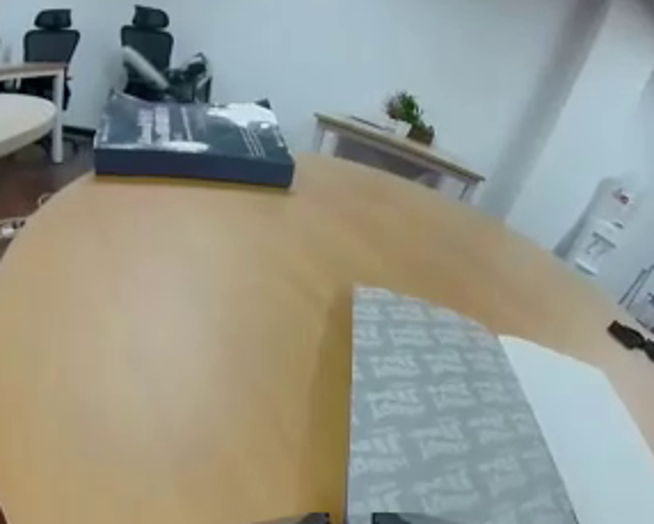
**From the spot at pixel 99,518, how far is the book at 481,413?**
about 21 cm

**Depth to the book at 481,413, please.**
about 19 cm

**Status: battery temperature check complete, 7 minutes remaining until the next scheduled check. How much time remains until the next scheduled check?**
There are 7 minutes remaining until the next scheduled check.

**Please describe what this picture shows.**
The picture shows a light wooden table in an office-like room, with a dark blue box-like object at its far edge and a grey patterned, flat-sided object beside a white surface in the foreground.

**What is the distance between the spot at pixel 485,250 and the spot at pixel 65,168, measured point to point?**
about 298 cm

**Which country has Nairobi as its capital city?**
Kenya.

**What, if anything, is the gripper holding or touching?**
Possibly the grey patterned object; contact is unclear.

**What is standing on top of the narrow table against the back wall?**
Potted plants.

